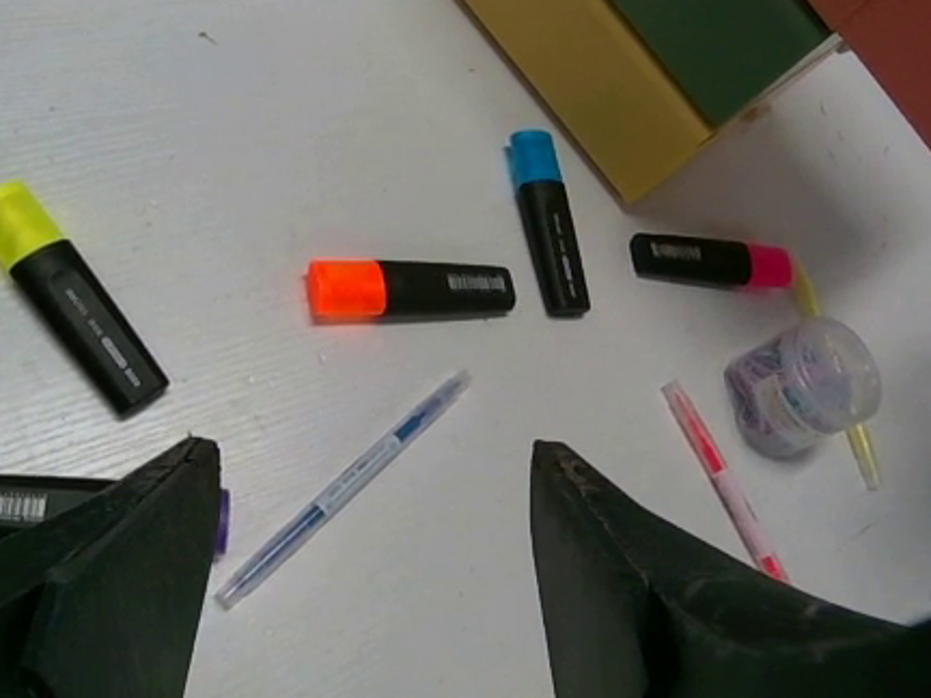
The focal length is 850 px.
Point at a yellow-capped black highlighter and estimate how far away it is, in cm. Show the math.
Position in the image: (42, 259)
Opposite edges: (42, 315), (94, 276)
Size in pixels = sqrt((94 - 42)^2 + (315 - 276)^2) = 65 px
True size: about 2.5 cm
Distance from the camera = focal length * true size / size in pixels = 850 * 2.5 / 65 = 32.7 cm
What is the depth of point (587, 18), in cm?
43.9
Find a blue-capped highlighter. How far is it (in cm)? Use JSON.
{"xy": [539, 188], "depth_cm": 45.1}
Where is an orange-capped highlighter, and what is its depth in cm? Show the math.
Position in the image: (348, 291)
Opposite edges: (410, 263), (410, 319)
Size in pixels = 319 - 263 = 56 px
True size: about 2.6 cm
Distance from the camera = focal length * true size / size in pixels = 850 * 2.6 / 56 = 39.5 cm
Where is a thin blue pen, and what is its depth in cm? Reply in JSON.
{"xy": [363, 472], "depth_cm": 36.6}
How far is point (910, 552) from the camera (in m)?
0.478
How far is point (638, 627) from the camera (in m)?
0.078
